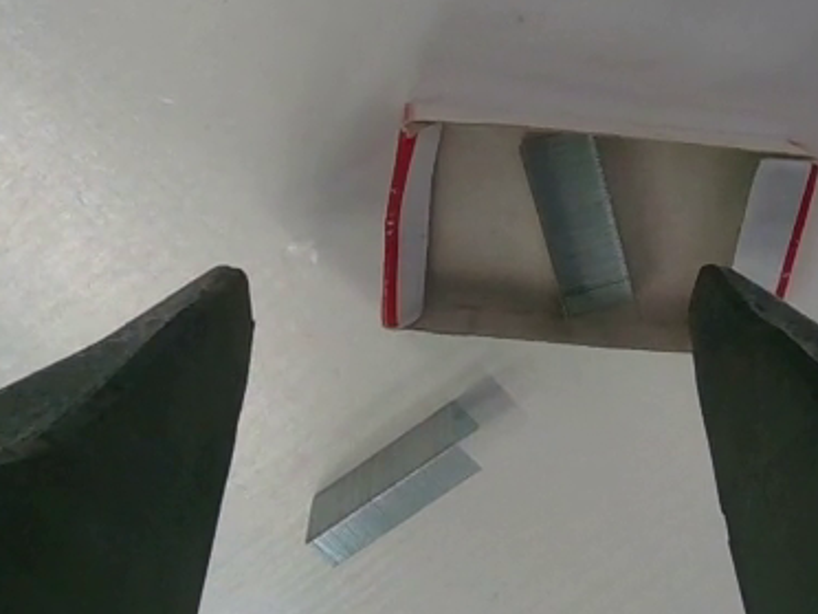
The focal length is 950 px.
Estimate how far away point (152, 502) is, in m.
0.102
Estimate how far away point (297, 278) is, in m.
0.168
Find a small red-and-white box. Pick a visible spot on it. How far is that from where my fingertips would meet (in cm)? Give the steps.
Where the fingertips would meet: at (469, 284), depth ≈ 14.9 cm
Small red-and-white box: at (709, 185), depth ≈ 16.4 cm
Ahead = object depth - fingertip depth = 16.4 - 14.9 = 1.5 cm
Right of the fingertips ≈ 4.1 cm
Down from the fingertips ≈ -1.5 cm
Total distance = √(ahead² + right² + down²) = √(1.5² + 4.1² + (-1.5)²) = 4.6 cm
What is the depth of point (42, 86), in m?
0.153
